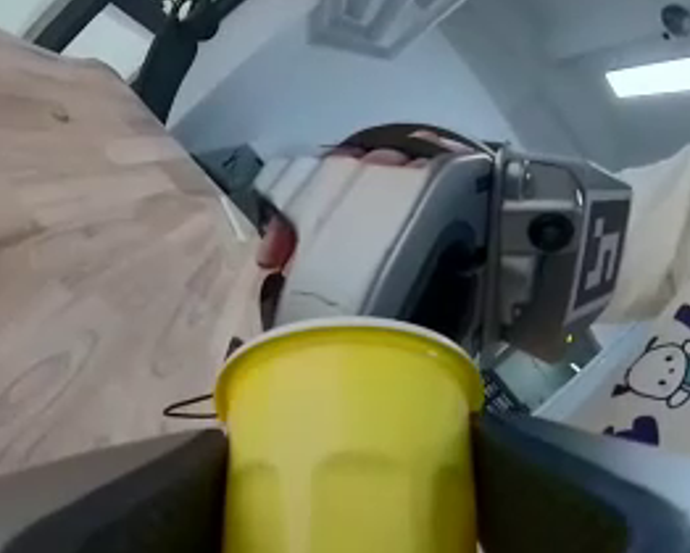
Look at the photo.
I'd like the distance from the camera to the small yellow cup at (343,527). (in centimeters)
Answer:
About 8.5 centimetres
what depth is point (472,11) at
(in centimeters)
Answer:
About 276.8 centimetres
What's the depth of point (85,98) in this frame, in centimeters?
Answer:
About 65.5 centimetres
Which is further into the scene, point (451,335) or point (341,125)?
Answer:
Point (341,125)
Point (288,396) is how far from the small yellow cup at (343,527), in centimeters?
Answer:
About 3.4 centimetres
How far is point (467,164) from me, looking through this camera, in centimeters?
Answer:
About 12.7 centimetres
